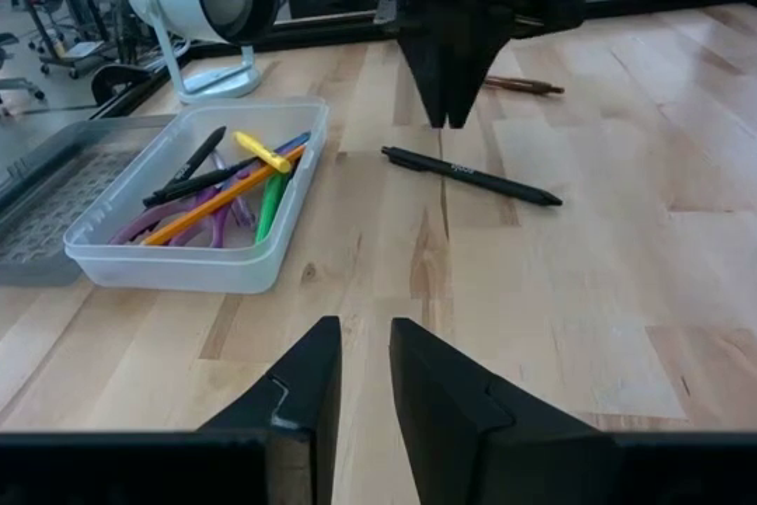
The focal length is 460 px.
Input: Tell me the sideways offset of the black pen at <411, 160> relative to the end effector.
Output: To be in line with the black pen at <411, 160>, the fingertips should slide 5.7 cm to the right.
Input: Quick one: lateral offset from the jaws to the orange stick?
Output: The lateral move that lines the hand up with the orange stick is 9.0 cm to the left.
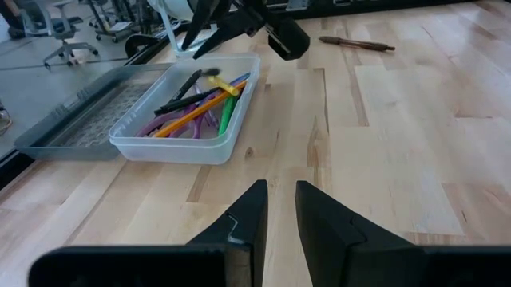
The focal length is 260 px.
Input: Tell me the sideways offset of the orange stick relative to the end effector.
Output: To be in line with the orange stick, the fingertips should slide 6.9 cm to the left.
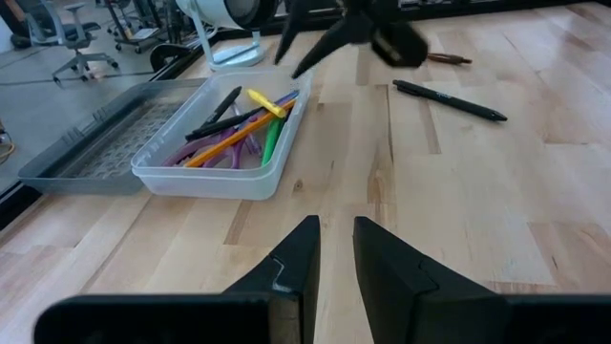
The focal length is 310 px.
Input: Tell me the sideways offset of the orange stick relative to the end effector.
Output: To be in line with the orange stick, the fingertips should slide 9.4 cm to the left.
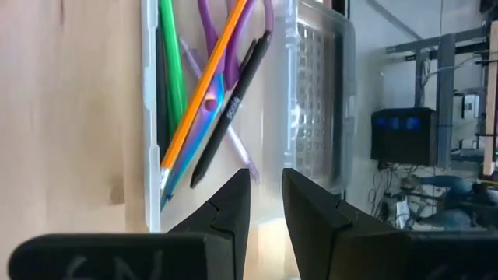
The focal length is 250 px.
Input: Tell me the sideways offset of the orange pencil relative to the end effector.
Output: To be in line with the orange pencil, the fingertips should slide 4.5 cm to the left.
